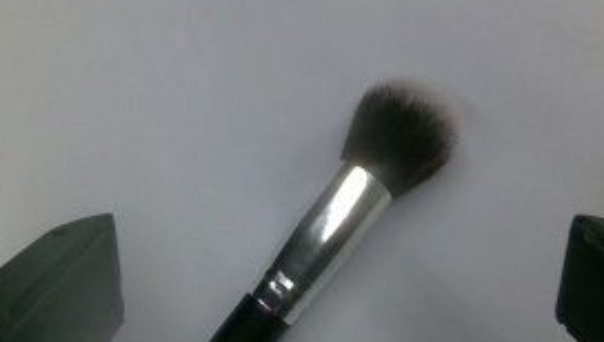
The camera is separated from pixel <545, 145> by 6.4 inches.
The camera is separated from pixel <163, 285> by 6.3 inches.
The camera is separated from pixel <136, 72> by 7.7 inches.
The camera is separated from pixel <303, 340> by 5.8 inches.
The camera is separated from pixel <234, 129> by 7.1 inches.
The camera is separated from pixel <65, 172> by 7.1 inches.
